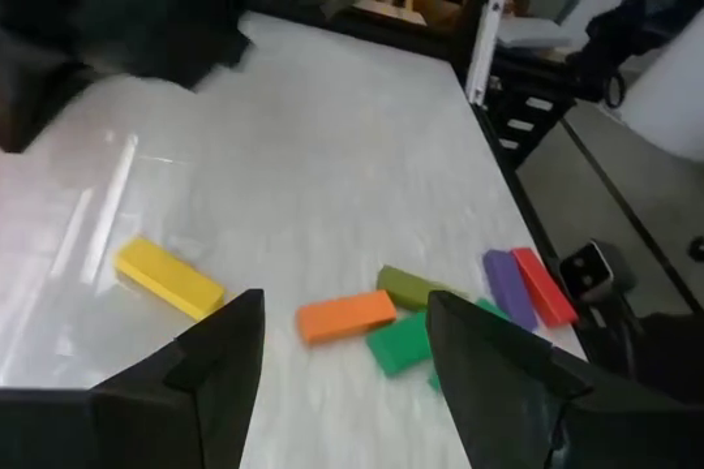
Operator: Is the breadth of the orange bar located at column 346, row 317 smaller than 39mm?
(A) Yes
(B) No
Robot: A
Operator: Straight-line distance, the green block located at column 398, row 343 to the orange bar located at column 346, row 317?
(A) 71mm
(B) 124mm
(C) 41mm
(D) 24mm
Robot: C
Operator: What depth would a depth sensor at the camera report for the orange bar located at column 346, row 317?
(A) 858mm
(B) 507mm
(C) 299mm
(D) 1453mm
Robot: C
